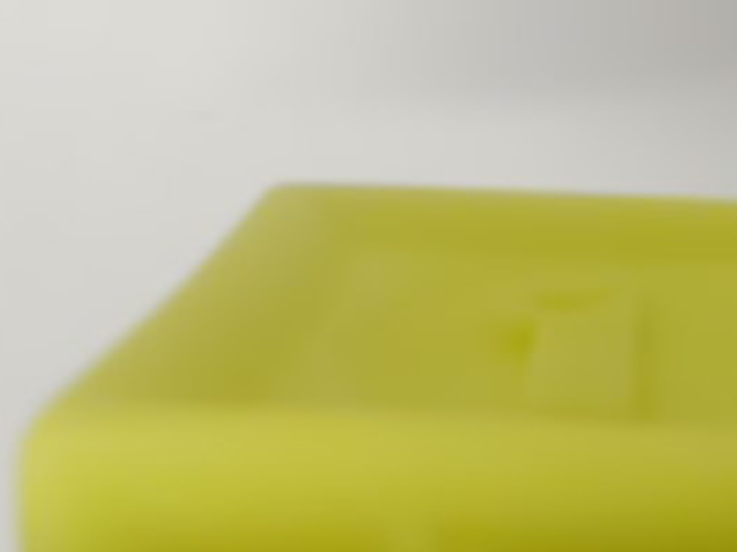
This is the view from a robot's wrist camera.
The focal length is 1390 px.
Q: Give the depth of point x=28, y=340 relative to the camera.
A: about 39.6 cm
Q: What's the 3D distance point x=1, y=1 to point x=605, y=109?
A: about 15.4 cm
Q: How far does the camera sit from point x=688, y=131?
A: about 35.1 cm
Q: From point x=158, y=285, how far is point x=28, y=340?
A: about 3.9 cm
